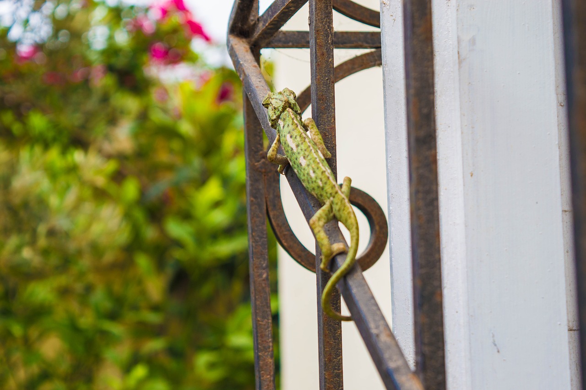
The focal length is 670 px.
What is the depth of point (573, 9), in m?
0.354
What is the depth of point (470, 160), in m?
0.525
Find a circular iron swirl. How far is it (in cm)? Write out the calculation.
Pixel: (306, 254)
Endpoints: (267, 214), (387, 236)
Size in pixels = sqrt((387 - 267)^2 + (236 - 214)^2) = 122 px
True size: about 11.8 cm
Distance = focal length * true size / size in pixels = 670 * 11.8 / 122 = 64.8 cm
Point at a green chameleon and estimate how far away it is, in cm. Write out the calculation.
Pixel: (313, 183)
Endpoints: (282, 91), (350, 320)
Size in pixels = sqrt((350 - 282)^2 + (320 - 91)^2) = 239 px
True size: about 19.3 cm
Distance = focal length * true size / size in pixels = 670 * 19.3 / 239 = 54.1 cm
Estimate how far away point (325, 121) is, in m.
0.528
